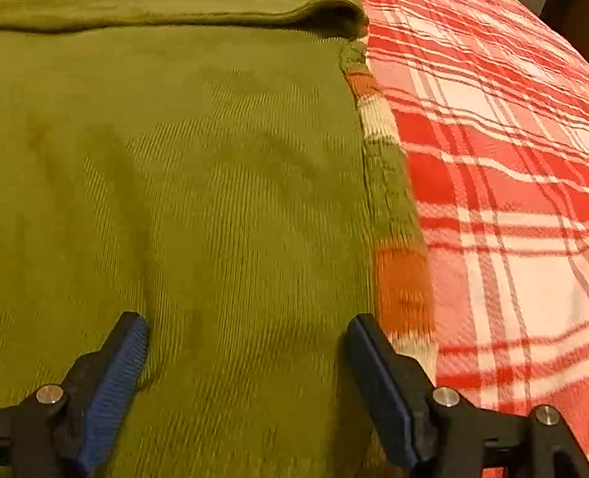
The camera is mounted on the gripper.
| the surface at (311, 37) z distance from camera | 237mm |
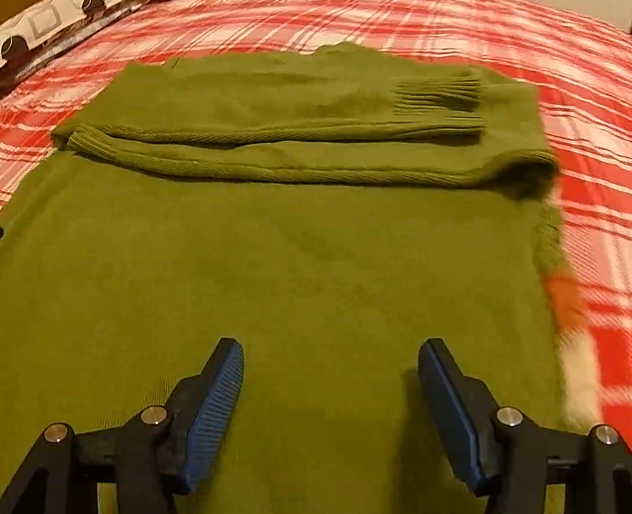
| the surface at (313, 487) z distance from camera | 103mm |
